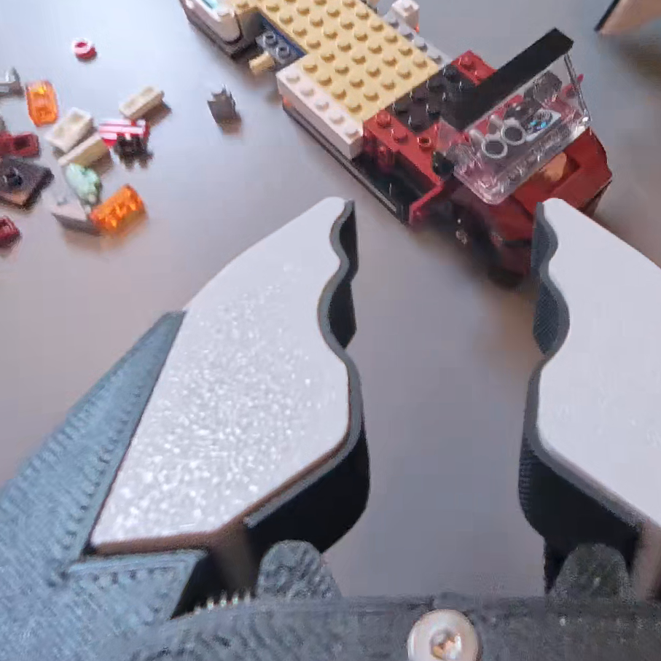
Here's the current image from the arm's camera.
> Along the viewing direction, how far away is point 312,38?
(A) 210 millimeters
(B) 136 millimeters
(A) 210 millimeters
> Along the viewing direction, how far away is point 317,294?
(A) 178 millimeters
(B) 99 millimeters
(B) 99 millimeters
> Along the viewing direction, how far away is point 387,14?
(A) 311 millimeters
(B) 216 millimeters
(B) 216 millimeters
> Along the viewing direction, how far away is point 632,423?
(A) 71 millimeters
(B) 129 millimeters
(A) 71 millimeters
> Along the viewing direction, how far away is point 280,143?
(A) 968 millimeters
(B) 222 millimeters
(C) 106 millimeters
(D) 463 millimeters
(B) 222 millimeters
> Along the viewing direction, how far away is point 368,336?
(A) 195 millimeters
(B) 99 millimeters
(A) 195 millimeters
